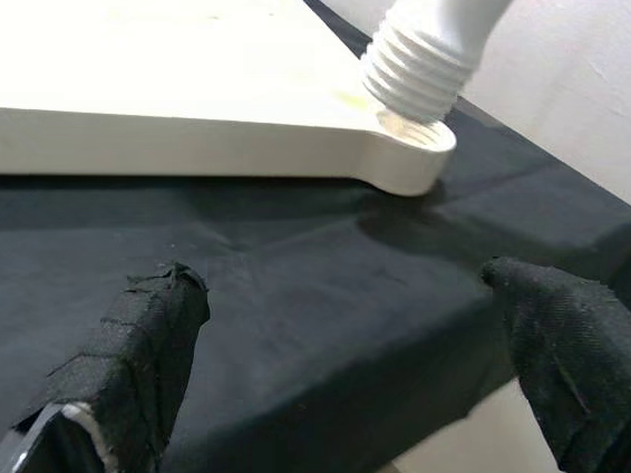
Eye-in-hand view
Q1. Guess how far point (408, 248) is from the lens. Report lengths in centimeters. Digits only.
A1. 24

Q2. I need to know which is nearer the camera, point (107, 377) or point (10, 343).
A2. point (107, 377)

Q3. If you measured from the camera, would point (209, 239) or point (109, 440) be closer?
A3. point (109, 440)

